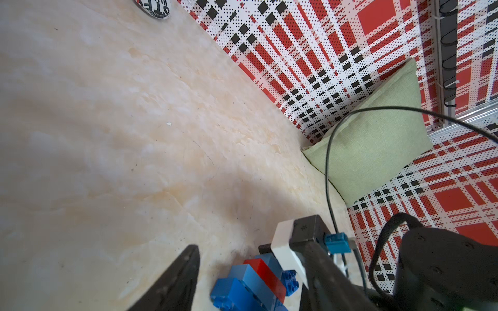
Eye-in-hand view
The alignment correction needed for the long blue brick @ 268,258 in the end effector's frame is 2.5 cm right and 14.9 cm down.
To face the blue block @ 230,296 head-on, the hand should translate 2.2 cm left and 12.3 cm down.
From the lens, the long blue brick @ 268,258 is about 24.9 cm away.
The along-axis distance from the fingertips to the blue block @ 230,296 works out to 4.0 cm.
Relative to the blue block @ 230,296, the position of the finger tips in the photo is higher.
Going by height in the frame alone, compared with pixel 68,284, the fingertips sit higher.
